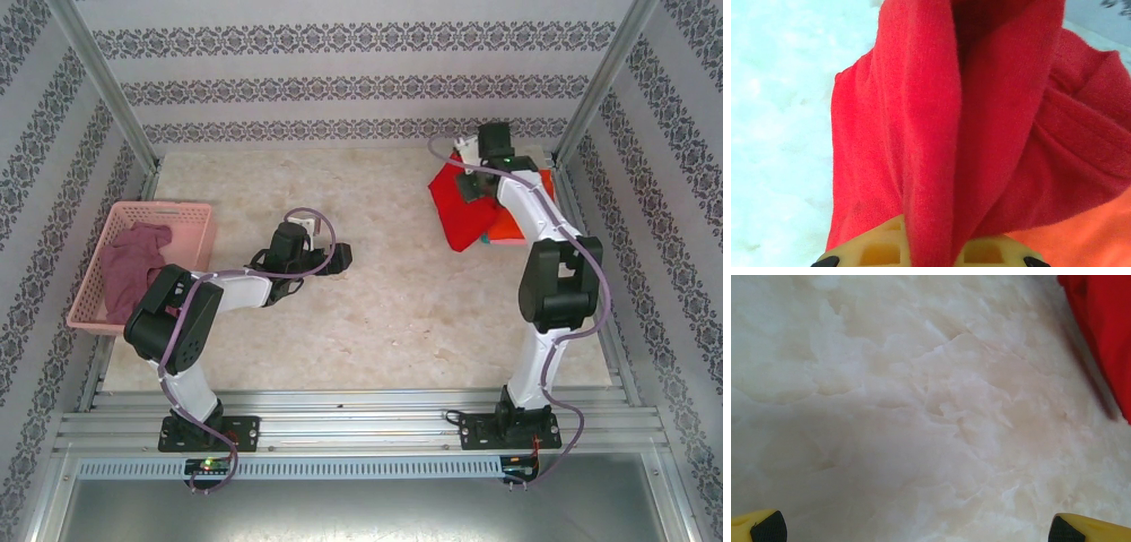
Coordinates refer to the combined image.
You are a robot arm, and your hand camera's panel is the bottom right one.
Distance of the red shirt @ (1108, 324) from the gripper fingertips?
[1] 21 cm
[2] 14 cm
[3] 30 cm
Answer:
3
